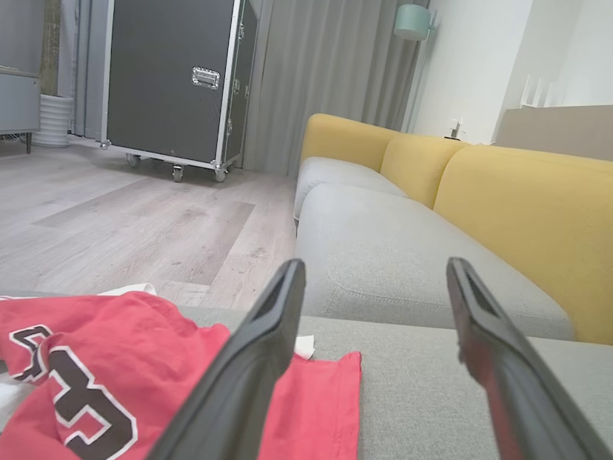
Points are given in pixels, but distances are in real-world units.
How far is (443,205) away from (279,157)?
2.303m

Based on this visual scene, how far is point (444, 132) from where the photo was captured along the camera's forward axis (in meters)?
2.417

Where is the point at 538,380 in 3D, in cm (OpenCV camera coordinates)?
(4.3, 2.8, 6.0)

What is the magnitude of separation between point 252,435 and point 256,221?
198.9 centimetres

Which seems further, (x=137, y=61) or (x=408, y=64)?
(x=408, y=64)

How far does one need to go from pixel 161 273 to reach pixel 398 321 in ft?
3.041

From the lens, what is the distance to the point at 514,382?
6.2 centimetres

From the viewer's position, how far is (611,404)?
1.068 ft

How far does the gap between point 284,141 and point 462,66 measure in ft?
5.847

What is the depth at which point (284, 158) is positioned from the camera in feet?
11.828

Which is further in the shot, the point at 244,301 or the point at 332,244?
the point at 244,301

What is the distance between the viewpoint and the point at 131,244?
4.890 feet

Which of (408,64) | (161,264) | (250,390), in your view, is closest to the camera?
(250,390)

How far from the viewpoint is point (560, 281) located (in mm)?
774

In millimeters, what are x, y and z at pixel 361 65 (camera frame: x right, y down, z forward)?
(520, -1537, 3389)

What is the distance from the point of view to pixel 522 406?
0.058 metres

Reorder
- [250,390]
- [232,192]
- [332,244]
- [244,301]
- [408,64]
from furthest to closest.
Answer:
[408,64], [232,192], [244,301], [332,244], [250,390]

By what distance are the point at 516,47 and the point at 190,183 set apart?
2110mm

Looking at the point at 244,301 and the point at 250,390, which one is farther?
the point at 244,301

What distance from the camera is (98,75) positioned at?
3.250 m

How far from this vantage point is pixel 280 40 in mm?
3339

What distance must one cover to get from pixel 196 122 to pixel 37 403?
2.428 metres

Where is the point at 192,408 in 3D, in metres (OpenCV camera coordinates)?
(-0.019, 0.031, 0.066)
